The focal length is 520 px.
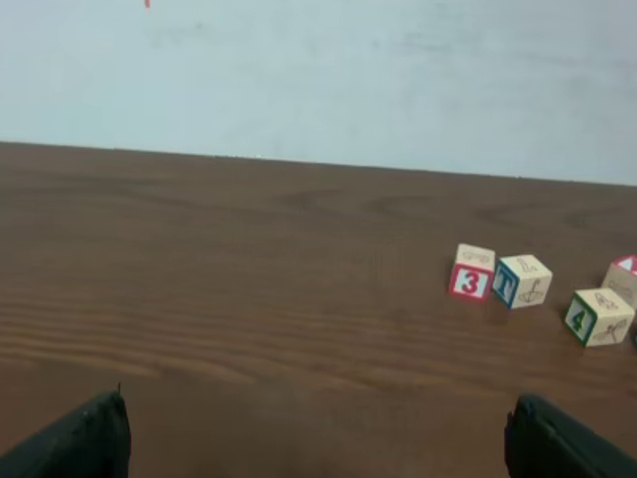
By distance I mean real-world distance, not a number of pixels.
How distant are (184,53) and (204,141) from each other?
0.350ft

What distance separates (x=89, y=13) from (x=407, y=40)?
0.35 m

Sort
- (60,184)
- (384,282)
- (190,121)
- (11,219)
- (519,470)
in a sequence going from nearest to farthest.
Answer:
(519,470) → (384,282) → (11,219) → (60,184) → (190,121)

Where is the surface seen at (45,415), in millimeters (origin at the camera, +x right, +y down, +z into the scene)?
(-156, 101, 292)

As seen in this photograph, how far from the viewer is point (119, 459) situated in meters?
0.09

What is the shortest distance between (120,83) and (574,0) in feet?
1.68

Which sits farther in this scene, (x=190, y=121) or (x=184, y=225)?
(x=190, y=121)

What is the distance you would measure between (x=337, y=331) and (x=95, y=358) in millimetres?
163

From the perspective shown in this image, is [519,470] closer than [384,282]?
Yes

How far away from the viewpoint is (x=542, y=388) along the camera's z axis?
331 millimetres

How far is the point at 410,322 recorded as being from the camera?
0.38 meters

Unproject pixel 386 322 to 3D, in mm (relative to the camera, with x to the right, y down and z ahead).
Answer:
(50, 61, 380)

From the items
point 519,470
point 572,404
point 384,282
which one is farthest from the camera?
point 384,282

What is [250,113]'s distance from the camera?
61.4 cm

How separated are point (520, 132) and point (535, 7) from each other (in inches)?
5.42

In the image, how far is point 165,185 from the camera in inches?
21.98

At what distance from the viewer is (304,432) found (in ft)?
0.96

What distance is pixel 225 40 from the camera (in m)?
0.57

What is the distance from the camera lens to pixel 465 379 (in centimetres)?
33.5

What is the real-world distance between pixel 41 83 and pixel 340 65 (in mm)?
359

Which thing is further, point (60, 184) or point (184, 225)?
point (60, 184)

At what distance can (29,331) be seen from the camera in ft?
1.16

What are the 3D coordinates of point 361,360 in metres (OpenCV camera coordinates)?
(0.029, 0.081, 0.345)
